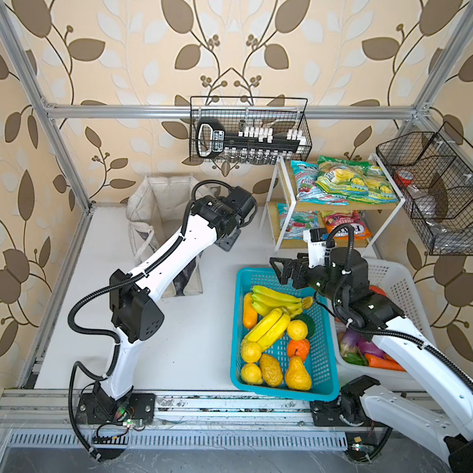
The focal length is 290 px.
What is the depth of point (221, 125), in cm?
82.3
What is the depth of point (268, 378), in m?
0.767
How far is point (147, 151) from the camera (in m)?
1.067
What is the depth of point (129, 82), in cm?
88.1
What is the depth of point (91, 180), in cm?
116.7
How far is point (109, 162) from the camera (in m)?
1.109
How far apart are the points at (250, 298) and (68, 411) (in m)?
0.573
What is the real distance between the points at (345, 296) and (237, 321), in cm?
36.6
